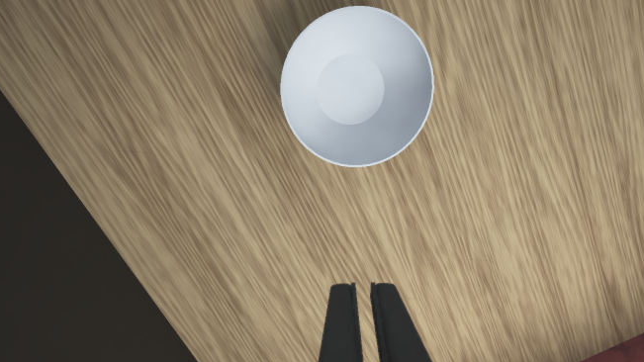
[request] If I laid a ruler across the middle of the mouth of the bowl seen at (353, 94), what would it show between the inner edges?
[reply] 4.7 in.
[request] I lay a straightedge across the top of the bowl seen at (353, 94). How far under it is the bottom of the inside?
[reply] 1.6 in.
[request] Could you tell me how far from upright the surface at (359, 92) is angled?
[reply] 90°.
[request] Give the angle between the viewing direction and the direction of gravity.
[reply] 16°.
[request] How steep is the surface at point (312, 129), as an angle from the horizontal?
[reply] 51°.
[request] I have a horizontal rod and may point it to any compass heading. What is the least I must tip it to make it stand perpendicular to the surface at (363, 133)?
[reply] 45°.
